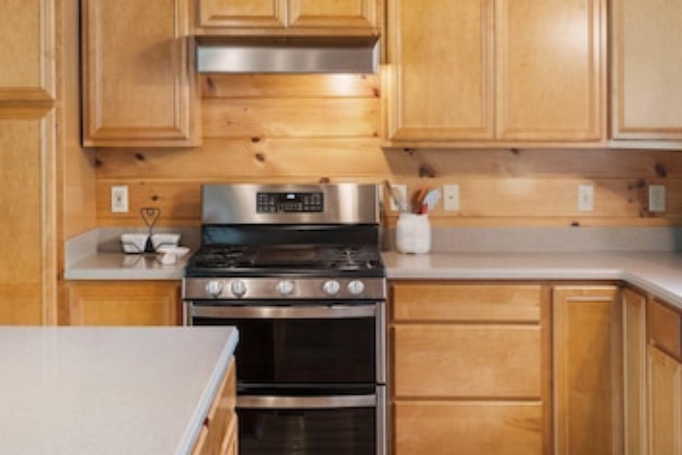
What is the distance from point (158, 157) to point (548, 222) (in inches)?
68.2

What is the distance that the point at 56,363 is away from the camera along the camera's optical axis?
174cm

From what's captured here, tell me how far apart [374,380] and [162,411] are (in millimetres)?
1753

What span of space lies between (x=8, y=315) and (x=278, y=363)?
1.04m

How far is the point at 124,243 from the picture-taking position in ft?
11.4

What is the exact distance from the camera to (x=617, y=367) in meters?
3.22

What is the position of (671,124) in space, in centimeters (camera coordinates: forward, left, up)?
(327, -127, 40)

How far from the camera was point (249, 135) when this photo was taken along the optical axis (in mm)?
3618

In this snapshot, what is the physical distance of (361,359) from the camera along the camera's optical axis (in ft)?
10.2

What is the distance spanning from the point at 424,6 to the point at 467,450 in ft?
5.70

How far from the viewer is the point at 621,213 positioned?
147 inches

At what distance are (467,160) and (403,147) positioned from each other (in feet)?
0.98

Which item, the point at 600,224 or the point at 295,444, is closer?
the point at 295,444

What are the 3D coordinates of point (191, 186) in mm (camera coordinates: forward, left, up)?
(3636, 662, 184)

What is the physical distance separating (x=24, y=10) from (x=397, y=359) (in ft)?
6.33

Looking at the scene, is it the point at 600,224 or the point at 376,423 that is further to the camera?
the point at 600,224

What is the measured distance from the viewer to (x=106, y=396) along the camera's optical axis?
1530 millimetres

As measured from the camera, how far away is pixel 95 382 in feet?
5.29

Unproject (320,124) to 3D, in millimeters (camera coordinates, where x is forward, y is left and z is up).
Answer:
(3628, 91, 454)

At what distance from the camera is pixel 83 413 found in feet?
4.69
